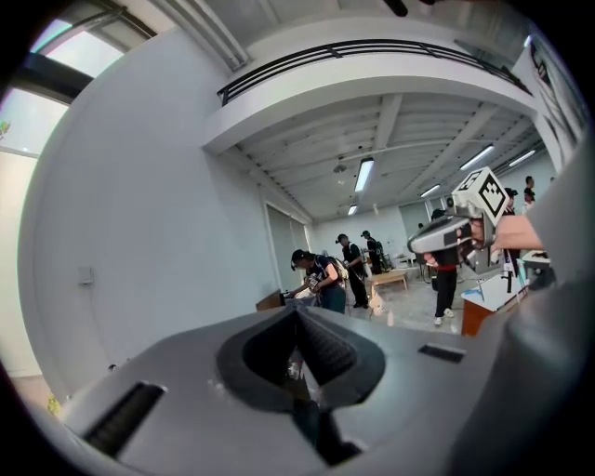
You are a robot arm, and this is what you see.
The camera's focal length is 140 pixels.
(1) Work out whether the surface at [359, 310] or the surface at [213, 182] is the more distant one.
Solution: The surface at [359, 310].
(2) How far into the scene is the surface at [236, 137], counting from the camera?
Solution: Approximately 1.09 metres.
(3) I want to know how far the surface at [388, 201] is from the camera.
Solution: Approximately 3.90 metres.
(4) At what distance from the camera does the surface at [391, 297] appear?
Solution: Approximately 2.72 metres.
(5) What's the range from the camera to the surface at [312, 157]?
Solution: Approximately 2.02 metres.
(6) What's the depth to the surface at [196, 227]?
Solution: Approximately 0.95 metres.
